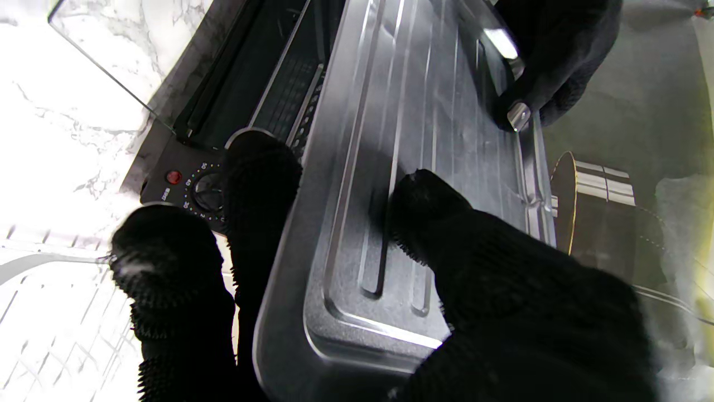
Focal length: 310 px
Is the tray at x=390, y=167 farther from the camera than the point at x=73, y=155? Yes or no? no
Is the point at x=45, y=281 farther from the camera than the point at x=326, y=173? Yes or no? yes
Is the point at x=608, y=127 farther from the camera than the point at x=626, y=16? Yes or no? no
Is the point at x=400, y=205 farther from the camera than the point at x=88, y=311? Yes or no? no
